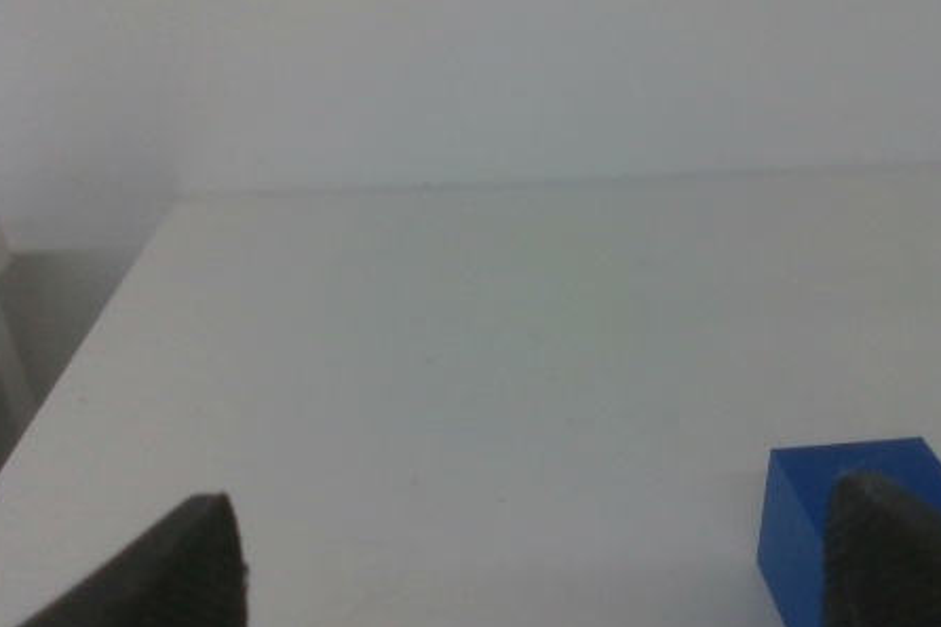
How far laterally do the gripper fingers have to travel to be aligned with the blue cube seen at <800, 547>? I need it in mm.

86 mm right, approximately.

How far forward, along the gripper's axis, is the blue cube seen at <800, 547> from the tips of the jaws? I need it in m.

0.148 m or so.

